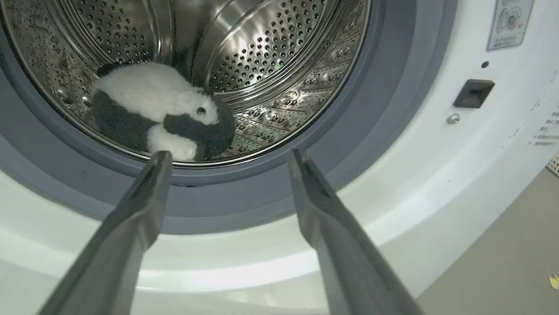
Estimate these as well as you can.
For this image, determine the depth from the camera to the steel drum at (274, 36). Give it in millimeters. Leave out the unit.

553

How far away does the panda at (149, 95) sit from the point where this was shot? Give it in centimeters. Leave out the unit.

38.1

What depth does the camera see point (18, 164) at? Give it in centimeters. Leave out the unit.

19.5

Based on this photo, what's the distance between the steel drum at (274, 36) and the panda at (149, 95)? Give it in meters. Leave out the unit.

0.284

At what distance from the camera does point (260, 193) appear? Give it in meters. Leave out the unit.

0.289

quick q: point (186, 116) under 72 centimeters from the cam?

yep

